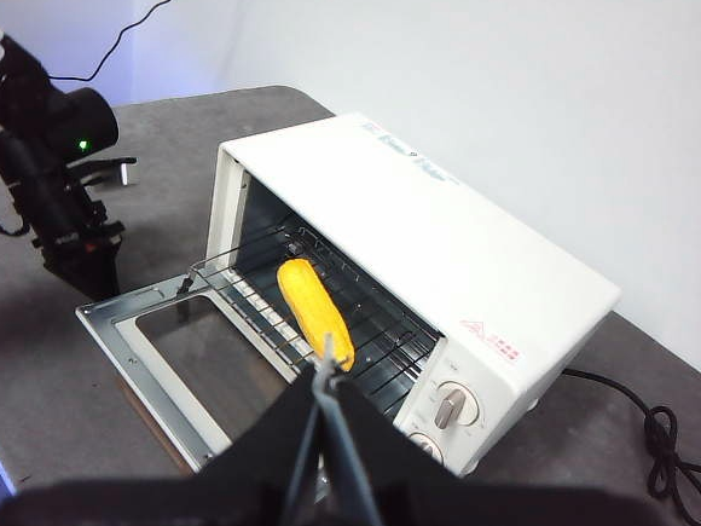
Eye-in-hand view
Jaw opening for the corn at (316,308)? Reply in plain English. A gripper closing on the corn at (316,308) needs an opening of about 4.0 centimetres.
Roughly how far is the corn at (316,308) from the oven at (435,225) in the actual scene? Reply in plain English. The actual distance between the corn at (316,308) and the oven at (435,225) is close to 14.0 centimetres.
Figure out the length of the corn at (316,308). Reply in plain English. Lengthwise, the corn at (316,308) comes in at around 12.4 centimetres.
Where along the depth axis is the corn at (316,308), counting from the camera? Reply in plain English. The distance from the camera to the corn at (316,308) comes out to 52.2 centimetres.
